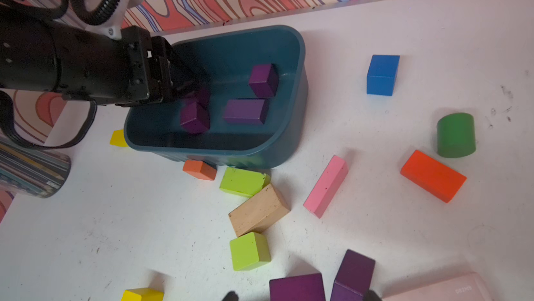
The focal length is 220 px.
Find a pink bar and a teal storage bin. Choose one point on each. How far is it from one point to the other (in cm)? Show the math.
Pink bar: at (325, 189), depth ~ 22.3 cm
Teal storage bin: at (267, 148), depth ~ 21.9 cm
Offset across the image ~ 7.0 cm
Depth offset = 22.3 - 21.9 = 0.4 cm
Distance = sqrt(offset across the image**2 + depth offset**2) = sqrt(7.0**2 + 0.4**2) = 7.0 cm
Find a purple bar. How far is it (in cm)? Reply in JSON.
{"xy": [297, 294], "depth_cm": 20.4}
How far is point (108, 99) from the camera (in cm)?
23.8
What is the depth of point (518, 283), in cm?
17.9
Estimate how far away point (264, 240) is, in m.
0.249
